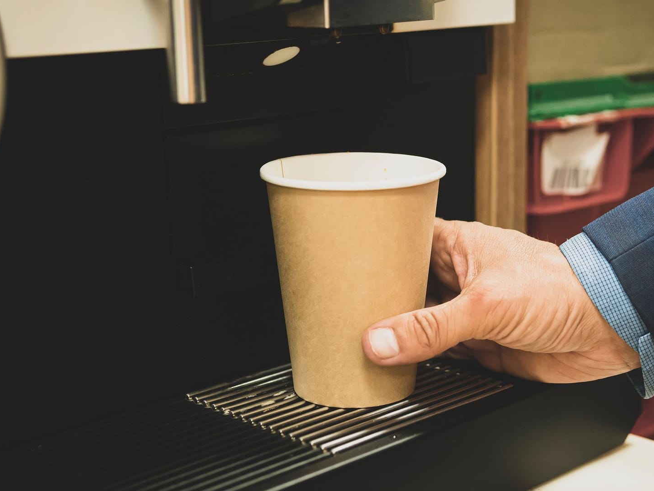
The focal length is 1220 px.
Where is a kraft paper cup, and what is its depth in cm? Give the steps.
Position in the image: (350, 265)
Edges: (340, 406), (357, 153)
Apparent size = sqrt((357 - 340)^2 + (406 - 153)^2) = 254 px
True size: about 11.6 cm
Distance = focal length * true size / apparent size = 1220 * 11.6 / 254 = 55.7 cm
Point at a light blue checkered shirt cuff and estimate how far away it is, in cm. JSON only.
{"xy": [620, 314], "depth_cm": 58.7}
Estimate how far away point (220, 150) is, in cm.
60.0
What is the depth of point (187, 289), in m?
0.596
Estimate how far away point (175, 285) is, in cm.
59.7
